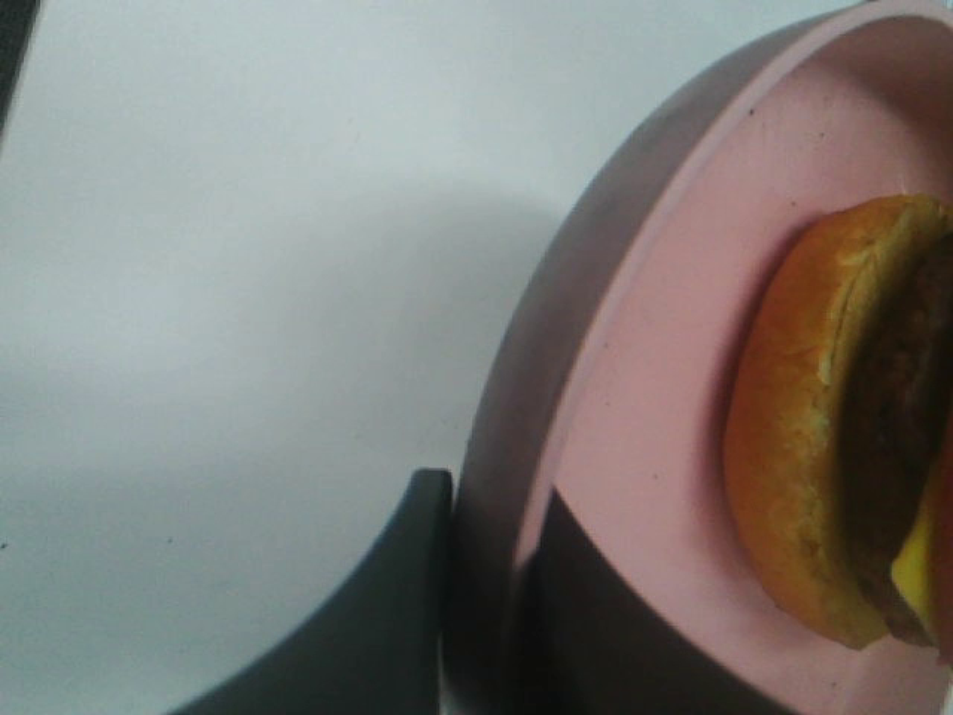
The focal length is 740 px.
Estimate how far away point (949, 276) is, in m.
0.131
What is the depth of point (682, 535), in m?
0.146
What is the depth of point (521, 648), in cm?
8.9
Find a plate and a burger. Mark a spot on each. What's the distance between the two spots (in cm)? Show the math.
Plate: pixel (639, 417), depth ≈ 13.4 cm
Burger: pixel (834, 434), depth ≈ 13.2 cm
Difference in the image plane ≈ 3.3 cm
Depth difference = 13.4 − 13.2 = 0.2 cm
Total distance = √(difference in the image plane² + depth difference²) = √(3.3² + 0.2²) = 3.3 cm
